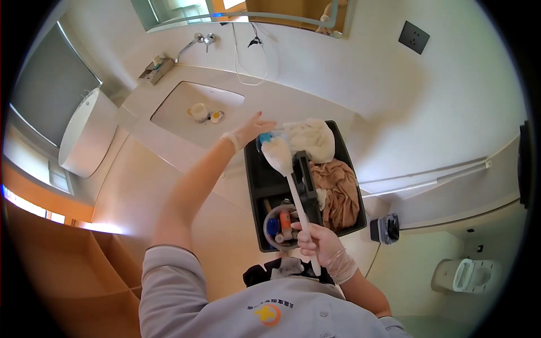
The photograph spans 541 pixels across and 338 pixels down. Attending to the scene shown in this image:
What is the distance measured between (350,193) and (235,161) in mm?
415

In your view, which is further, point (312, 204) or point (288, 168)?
point (312, 204)

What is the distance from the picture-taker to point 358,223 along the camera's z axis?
482 mm

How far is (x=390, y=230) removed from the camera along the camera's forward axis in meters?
1.188

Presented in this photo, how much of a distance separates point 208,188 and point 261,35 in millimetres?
622

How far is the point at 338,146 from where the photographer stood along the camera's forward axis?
1.794 ft

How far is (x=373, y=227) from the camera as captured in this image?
1.278 m

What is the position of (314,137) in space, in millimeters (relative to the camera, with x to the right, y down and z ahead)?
(142, -86, 512)

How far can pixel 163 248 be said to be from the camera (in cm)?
19.1

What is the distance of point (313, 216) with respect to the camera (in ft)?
1.596

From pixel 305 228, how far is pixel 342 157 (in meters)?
0.287

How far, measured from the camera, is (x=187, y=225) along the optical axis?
0.967 ft

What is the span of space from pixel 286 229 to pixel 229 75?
3.275 feet

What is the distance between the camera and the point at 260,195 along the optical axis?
0.610 meters

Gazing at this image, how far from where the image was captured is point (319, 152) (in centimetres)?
50.9

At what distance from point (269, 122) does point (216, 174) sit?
0.207m

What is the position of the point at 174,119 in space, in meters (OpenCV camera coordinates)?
(-0.553, -0.268, 0.891)

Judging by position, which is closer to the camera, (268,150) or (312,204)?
(268,150)

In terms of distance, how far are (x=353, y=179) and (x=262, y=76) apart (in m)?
0.627

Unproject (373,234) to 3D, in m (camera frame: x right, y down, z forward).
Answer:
(0.949, 0.620, 1.261)
